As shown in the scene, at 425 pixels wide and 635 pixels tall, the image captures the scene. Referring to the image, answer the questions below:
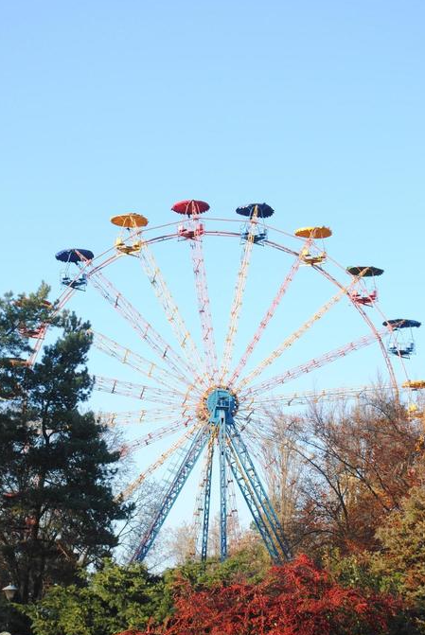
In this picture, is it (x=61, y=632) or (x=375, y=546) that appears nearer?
(x=61, y=632)

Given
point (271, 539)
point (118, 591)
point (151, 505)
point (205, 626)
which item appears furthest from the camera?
point (151, 505)

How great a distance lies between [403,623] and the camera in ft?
42.1

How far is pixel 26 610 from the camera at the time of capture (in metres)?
17.0

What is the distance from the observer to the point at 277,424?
31.3 m

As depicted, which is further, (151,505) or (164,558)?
(164,558)

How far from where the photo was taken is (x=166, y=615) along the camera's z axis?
48.5ft

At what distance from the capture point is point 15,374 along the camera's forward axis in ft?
77.8

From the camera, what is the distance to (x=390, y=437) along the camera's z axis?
30937 millimetres

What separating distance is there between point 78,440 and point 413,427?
1472 cm

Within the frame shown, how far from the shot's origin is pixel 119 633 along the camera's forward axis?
14.5m

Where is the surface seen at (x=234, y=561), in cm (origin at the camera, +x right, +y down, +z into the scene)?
(42, 474, 1621)

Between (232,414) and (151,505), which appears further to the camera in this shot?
(151,505)

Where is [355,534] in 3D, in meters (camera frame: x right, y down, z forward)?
(4.89, 7.40, 28.44)

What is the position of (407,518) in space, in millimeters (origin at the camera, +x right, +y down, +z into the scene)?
(3975, 4079, 16900)

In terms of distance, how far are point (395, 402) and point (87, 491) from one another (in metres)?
13.9

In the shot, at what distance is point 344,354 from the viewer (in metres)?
29.5

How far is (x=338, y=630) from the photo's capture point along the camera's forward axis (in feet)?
40.1

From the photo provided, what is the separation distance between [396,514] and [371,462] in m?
12.6

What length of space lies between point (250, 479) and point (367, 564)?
9589 mm

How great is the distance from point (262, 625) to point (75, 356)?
14.8 m

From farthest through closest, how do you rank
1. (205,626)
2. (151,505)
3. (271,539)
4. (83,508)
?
1. (151,505)
2. (271,539)
3. (83,508)
4. (205,626)

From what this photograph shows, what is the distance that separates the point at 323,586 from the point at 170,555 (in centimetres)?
3978
